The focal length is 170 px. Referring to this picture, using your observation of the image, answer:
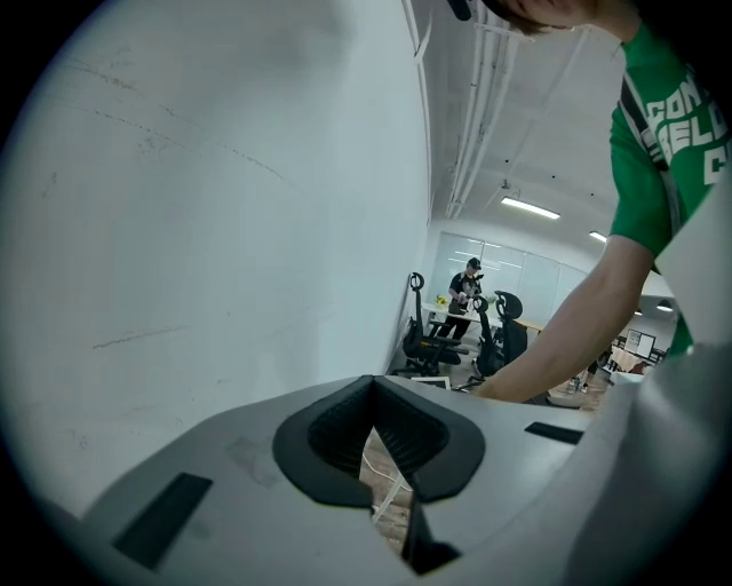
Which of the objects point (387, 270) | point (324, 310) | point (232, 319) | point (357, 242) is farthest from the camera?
point (387, 270)

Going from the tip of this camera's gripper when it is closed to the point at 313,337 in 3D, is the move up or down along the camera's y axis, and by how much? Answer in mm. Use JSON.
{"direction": "down", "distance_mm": 28}

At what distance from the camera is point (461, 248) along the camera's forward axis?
3434 mm

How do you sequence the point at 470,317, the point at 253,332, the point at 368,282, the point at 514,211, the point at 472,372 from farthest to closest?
1. the point at 514,211
2. the point at 472,372
3. the point at 470,317
4. the point at 368,282
5. the point at 253,332

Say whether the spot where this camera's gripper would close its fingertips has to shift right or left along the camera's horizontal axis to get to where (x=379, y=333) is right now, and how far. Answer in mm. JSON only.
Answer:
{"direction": "right", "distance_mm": 53}

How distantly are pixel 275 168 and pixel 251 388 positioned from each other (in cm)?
25.7

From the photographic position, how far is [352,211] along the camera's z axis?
12.83 inches

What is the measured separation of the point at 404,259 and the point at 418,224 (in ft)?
1.791

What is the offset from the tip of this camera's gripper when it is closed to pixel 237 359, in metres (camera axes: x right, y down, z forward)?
(-0.149, 0.021, 0.045)

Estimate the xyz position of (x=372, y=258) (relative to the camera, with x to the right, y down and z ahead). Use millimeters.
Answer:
(15, -99, 502)

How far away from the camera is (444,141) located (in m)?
2.044

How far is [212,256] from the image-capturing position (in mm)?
115

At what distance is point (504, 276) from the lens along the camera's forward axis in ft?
10.404

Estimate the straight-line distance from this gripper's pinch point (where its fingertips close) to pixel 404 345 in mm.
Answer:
1627

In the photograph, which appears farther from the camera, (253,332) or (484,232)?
(484,232)

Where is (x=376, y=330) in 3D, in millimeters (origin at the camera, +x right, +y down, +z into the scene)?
(45, 179, 788)

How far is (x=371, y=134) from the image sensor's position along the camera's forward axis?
302mm

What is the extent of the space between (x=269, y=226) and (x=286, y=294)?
0.294 ft

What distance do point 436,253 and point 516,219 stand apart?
200.8 cm

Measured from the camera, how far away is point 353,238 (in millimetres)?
360

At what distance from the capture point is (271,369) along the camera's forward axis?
20.9 cm

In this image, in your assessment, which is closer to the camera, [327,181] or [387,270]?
[327,181]

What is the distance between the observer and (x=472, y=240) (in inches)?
131.02

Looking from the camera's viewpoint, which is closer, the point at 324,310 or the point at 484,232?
the point at 324,310

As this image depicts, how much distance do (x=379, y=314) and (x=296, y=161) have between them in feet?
2.137

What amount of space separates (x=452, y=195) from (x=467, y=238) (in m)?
1.318

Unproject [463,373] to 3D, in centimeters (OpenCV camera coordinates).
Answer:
(137.1, 116.6, 213.3)
